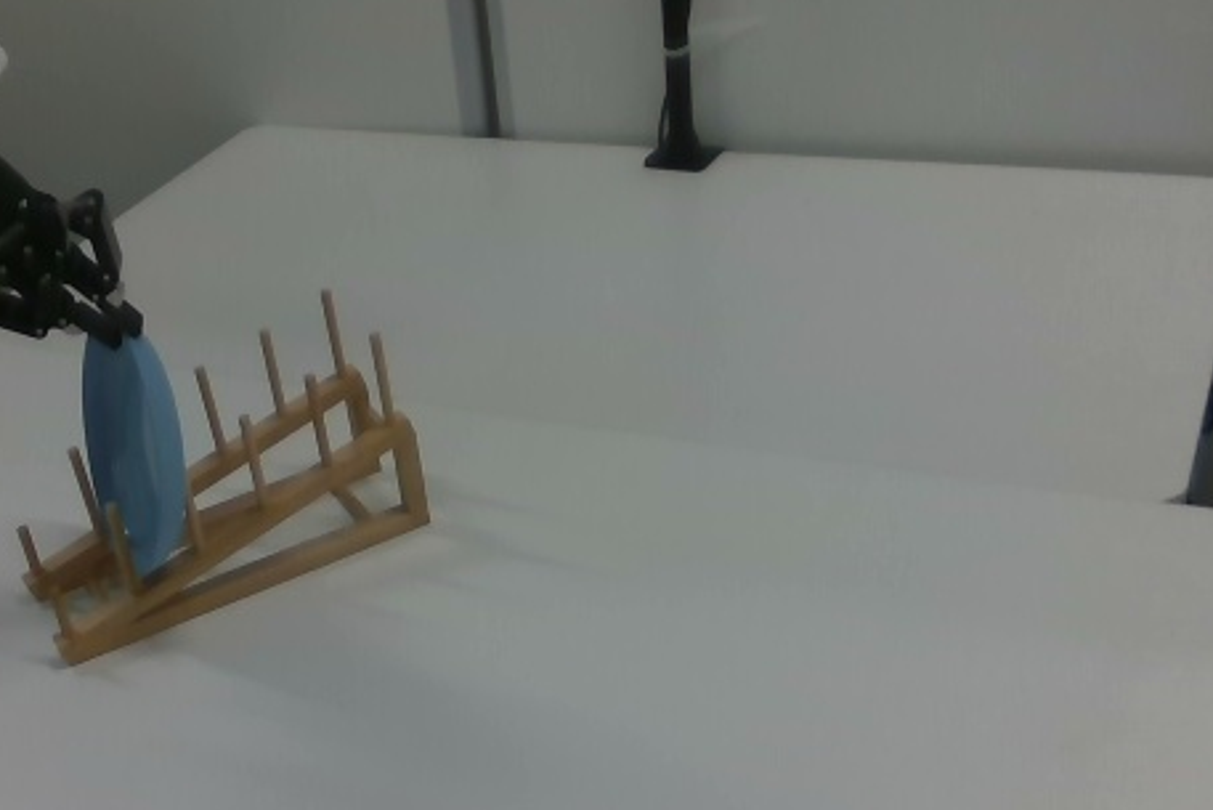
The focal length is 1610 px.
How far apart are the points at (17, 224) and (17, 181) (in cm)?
2.8
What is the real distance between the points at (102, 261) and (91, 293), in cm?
2.8
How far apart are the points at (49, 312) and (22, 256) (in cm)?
5.4
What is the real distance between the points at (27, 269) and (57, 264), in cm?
2.3
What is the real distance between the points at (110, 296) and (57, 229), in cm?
6.4
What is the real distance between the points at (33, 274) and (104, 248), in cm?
5.5
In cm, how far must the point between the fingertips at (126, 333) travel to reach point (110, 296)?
4.0
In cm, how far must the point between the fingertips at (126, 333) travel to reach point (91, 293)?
5.0
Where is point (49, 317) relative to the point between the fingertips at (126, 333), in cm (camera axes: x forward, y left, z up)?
-2.3, 4.9, 0.9
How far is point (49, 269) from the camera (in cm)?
108.7
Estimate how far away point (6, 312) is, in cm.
111.6
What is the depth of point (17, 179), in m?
1.059
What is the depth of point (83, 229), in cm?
107.3
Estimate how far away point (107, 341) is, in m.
1.143
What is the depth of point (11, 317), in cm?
111.9
